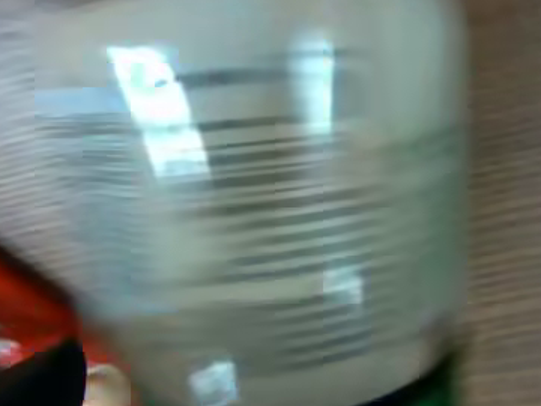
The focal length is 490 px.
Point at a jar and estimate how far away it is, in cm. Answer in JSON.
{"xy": [265, 190], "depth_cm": 12.1}
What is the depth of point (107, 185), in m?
0.131
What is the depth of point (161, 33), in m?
0.116
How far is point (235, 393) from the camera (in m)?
0.137
